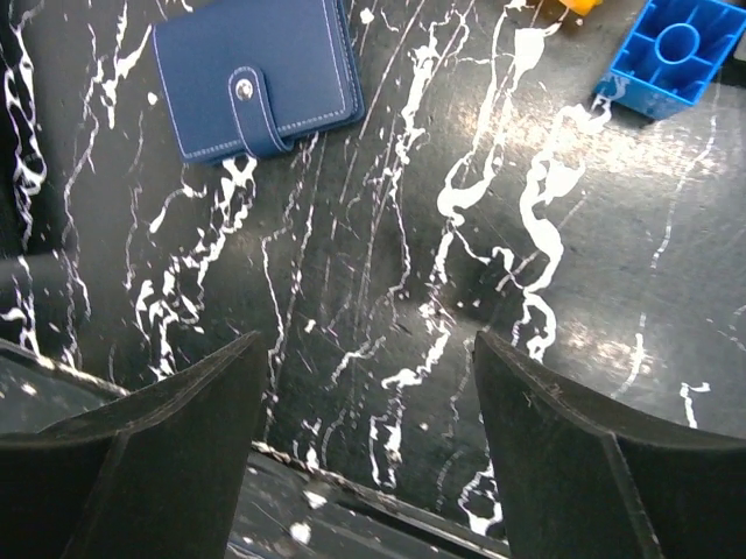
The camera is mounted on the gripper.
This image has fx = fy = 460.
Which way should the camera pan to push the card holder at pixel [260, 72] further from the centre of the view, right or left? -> Right.
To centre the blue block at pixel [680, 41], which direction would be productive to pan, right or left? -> Right.
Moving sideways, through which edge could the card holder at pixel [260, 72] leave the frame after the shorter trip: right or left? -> Left.
